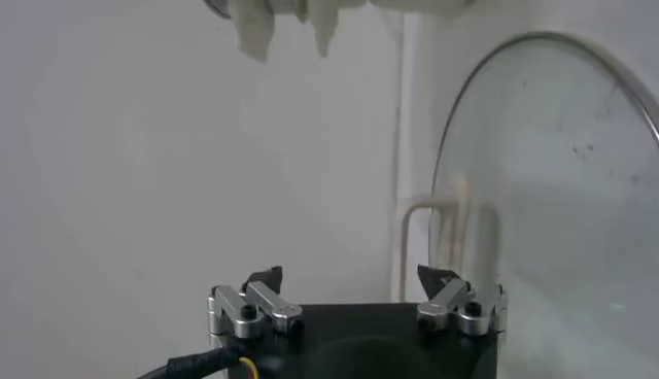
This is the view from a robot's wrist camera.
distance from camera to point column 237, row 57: 60.6 cm.
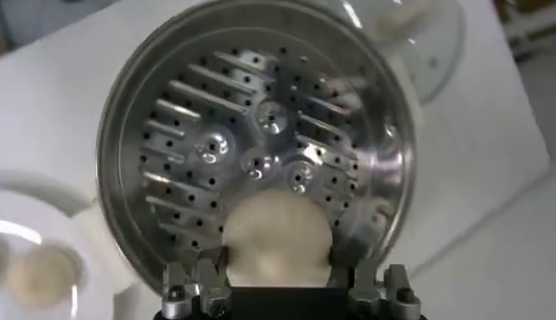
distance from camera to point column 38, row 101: 44.3 cm.
